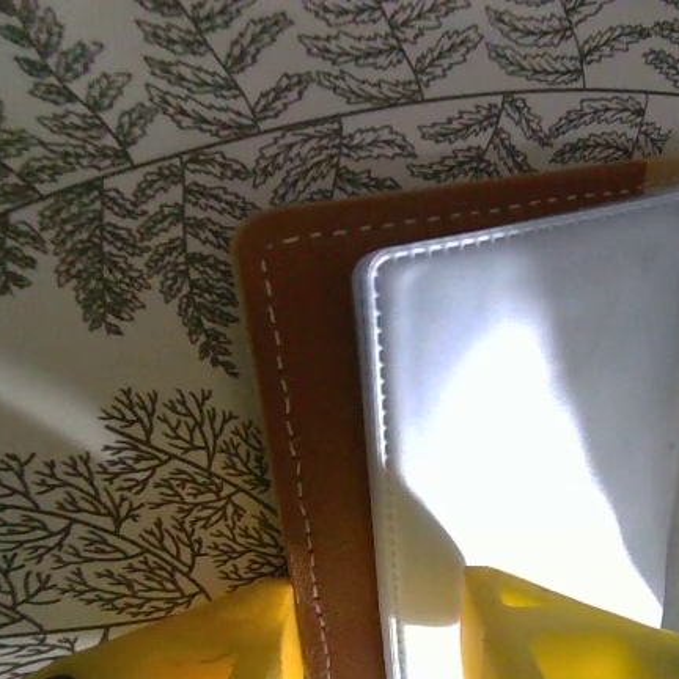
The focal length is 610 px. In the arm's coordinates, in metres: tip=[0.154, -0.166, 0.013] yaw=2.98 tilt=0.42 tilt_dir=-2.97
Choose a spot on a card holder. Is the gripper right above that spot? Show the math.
Card holder: at (288, 362)
Where the gripper would land: (381, 601)
Gap right in the image ≈ -0.013 m
Gap up in the image ≈ 0.040 m
Image right, in the arm's axes = (cos(yaw), sin(yaw)) = (cos(2.98), sin(2.98)) = (-0.987, 0.161)
Image up, in the arm's axes = (-sin(yaw), cos(yaw)) = (-0.161, -0.987)
Move = gap right · image right + gap up · image up = -0.013 · (-0.987, 0.161) + 0.040 · (-0.161, -0.987) = (0.006, -0.042) m
Target = tip + move = (0.154, -0.166) + (0.006, -0.042) = (0.160, -0.208) m
Length of the move = √(0.006² + (-0.042)²) = 0.042 m
Lined up (within 0.02 m)? 0.042 ≥ 0.02, so no
